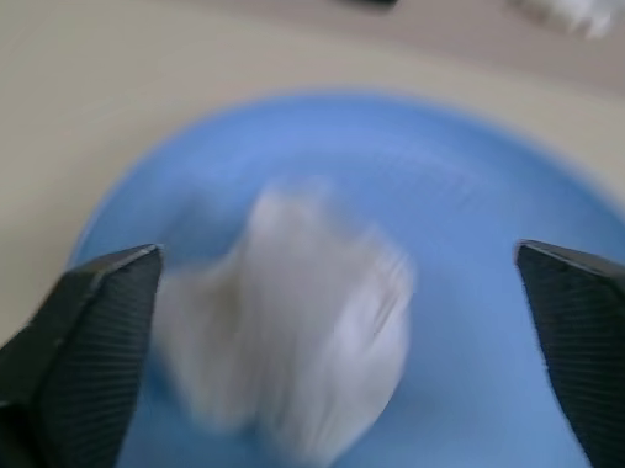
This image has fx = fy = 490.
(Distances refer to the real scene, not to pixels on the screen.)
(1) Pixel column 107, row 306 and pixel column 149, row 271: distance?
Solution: 21 mm
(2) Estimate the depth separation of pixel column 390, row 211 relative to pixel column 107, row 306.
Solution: 137 mm
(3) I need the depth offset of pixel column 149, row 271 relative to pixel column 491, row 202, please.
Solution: -124 mm
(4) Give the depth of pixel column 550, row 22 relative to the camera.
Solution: 438 mm
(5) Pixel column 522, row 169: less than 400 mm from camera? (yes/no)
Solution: yes
